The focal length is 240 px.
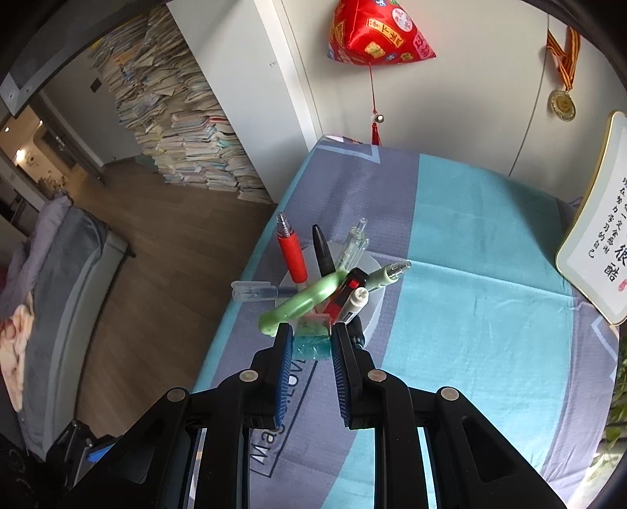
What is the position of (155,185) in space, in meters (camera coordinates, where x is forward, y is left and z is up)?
(1.432, 1.143, 0.607)

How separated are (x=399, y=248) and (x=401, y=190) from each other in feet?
0.29

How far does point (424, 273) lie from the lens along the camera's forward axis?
0.24 meters

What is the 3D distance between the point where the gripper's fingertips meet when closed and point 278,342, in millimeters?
34

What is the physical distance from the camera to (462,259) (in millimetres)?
234

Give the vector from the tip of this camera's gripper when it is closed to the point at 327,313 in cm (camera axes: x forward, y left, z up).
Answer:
(1.5, -0.8, 0.9)

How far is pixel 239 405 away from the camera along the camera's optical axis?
0.06m

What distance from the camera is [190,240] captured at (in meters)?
1.07

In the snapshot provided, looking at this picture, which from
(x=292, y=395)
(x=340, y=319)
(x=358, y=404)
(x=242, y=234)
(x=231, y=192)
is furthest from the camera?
(x=231, y=192)

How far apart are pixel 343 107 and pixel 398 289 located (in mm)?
485

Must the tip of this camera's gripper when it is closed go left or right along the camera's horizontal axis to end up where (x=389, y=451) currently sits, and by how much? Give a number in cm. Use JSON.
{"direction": "right", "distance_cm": 1.8}

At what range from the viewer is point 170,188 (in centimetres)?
134.0

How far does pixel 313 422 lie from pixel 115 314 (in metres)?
1.37

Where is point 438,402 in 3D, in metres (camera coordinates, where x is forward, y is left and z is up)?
(0.061, -0.041, -0.044)

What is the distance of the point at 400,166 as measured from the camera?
30.9 cm

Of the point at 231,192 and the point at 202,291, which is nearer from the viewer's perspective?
the point at 202,291

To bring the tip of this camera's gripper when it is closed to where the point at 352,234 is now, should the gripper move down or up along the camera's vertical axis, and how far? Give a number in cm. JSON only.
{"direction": "up", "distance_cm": 5.7}

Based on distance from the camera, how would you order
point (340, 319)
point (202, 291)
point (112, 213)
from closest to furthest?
point (340, 319) < point (202, 291) < point (112, 213)

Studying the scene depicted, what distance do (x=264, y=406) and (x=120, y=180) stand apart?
2.76m

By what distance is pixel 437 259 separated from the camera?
242 millimetres

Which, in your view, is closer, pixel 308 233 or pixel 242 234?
pixel 308 233

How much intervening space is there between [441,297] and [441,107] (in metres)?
0.43

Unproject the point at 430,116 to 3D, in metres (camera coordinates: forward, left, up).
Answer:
(0.410, -0.264, 0.335)

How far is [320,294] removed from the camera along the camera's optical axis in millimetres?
146

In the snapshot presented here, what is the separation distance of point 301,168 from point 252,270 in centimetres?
17.6

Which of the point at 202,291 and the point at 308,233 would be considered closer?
the point at 308,233

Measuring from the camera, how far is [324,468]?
17.6cm
